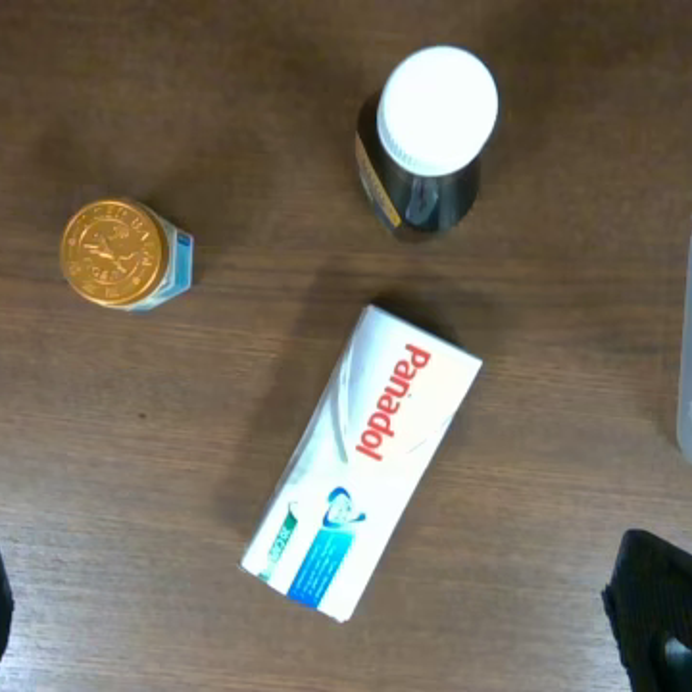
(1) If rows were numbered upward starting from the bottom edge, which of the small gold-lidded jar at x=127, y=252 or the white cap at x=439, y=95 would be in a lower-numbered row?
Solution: the small gold-lidded jar
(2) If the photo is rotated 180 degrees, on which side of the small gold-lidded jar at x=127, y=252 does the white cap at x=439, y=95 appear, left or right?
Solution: left
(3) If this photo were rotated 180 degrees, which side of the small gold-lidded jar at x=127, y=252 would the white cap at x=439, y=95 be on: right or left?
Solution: left
